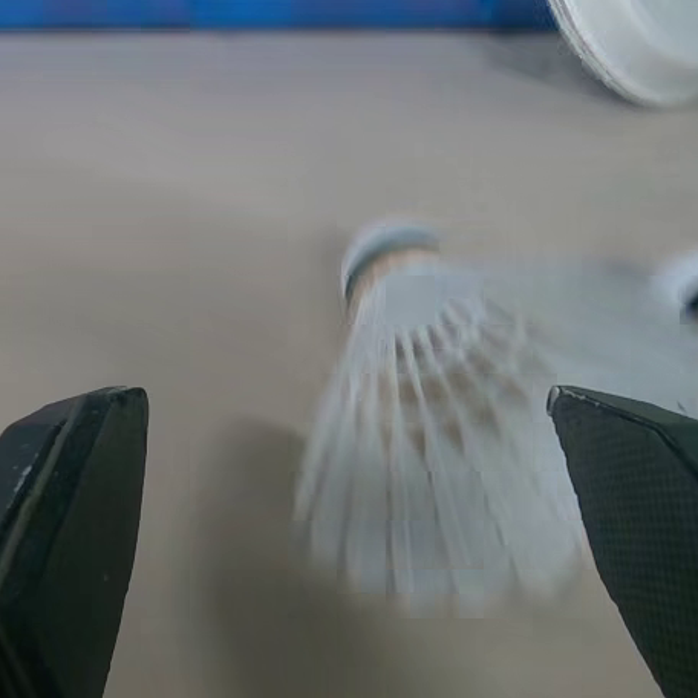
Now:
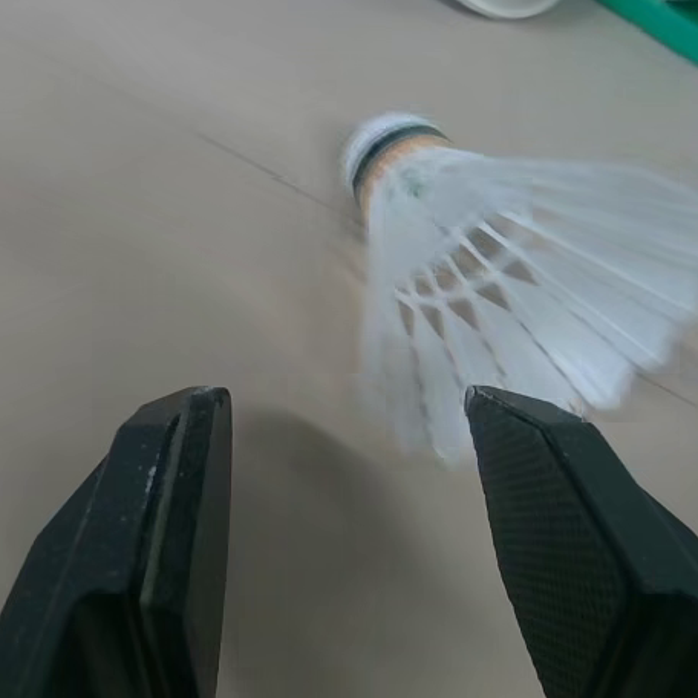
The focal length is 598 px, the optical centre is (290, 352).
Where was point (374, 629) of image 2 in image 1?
out of view
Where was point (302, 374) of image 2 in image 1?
hidden
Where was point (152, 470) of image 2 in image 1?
on the gripper
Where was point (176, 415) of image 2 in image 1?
on the gripper
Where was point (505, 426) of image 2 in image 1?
on the gripper
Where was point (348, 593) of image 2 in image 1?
out of view
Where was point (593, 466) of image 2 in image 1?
on the gripper
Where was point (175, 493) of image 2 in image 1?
on the gripper
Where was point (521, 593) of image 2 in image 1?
on the gripper
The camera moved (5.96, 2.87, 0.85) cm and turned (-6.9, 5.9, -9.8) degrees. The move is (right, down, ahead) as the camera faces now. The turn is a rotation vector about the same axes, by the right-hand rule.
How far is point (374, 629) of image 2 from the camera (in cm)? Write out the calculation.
Match in image 1: out of view, so can't triangulate
Estimated depth ≈ 8.4 cm
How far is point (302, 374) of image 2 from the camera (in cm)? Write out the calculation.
Match in image 1: hidden, so can't triangulate
Estimated depth ≈ 12.4 cm
